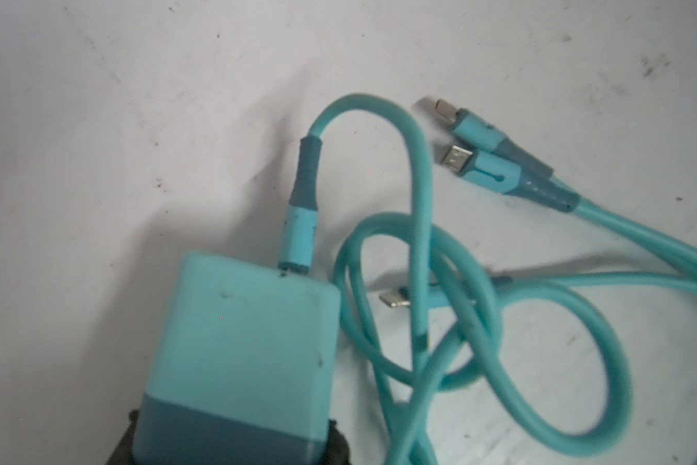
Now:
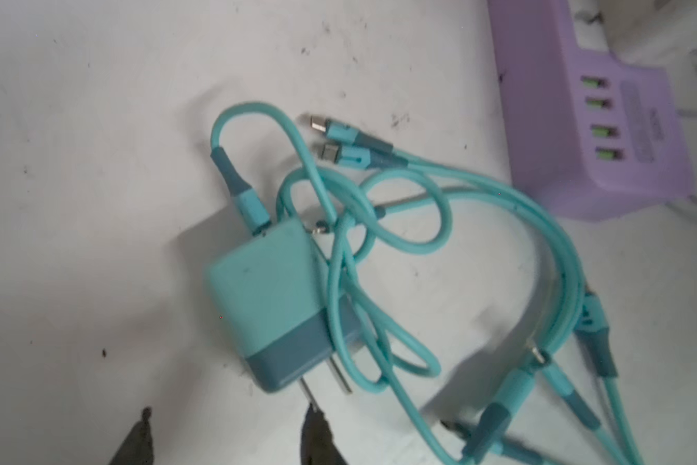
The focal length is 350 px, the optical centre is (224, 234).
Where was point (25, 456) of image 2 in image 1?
out of view
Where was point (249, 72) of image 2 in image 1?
[431, 21]
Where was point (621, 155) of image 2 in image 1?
out of view
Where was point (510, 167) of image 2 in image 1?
out of view
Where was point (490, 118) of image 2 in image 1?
out of view
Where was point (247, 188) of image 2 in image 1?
moved
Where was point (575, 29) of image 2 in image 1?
out of view
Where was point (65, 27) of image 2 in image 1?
out of view
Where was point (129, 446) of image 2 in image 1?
on the gripper
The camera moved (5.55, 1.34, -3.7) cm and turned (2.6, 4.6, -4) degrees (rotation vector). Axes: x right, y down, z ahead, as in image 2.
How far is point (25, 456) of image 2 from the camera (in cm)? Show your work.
Match in image 1: out of view, so can't triangulate
Depth ≈ 12.3 cm
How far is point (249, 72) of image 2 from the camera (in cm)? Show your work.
Match in image 1: (431, 21)
Lens distortion: small, but non-square pixels can throw off triangulation
Depth ≈ 16.9 cm
